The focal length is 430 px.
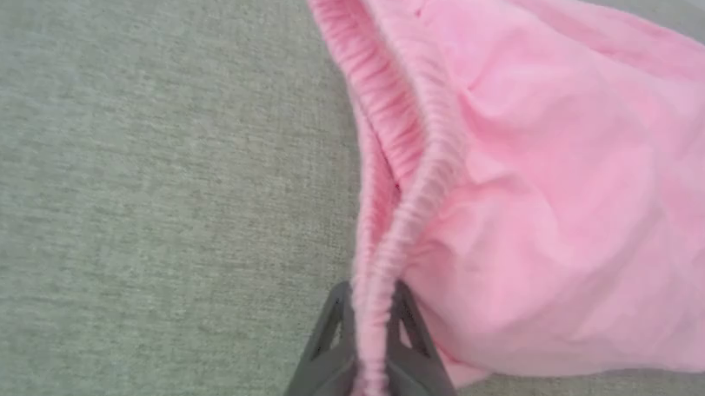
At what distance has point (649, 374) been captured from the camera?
0.459 feet

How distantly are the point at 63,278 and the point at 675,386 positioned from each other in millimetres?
196

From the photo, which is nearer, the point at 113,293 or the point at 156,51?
the point at 113,293

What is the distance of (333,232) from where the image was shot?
0.130 m

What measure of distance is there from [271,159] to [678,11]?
1.175 feet

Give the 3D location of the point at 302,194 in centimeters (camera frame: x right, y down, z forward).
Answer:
(-1.5, -0.1, 13.3)

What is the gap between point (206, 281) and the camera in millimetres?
116

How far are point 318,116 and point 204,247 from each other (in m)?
0.057

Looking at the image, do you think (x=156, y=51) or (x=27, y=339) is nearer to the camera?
(x=27, y=339)

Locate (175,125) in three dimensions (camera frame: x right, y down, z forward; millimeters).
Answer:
(-52, -21, 133)

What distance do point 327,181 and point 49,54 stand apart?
0.294 feet

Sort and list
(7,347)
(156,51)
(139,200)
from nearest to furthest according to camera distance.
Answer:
(7,347), (139,200), (156,51)

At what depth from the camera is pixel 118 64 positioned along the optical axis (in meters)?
0.138

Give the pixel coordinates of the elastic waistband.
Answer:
(405, 216)

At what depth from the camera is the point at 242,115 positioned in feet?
0.460

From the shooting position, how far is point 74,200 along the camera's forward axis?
0.117m

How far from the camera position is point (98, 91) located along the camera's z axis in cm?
13.3

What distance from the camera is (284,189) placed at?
132 mm
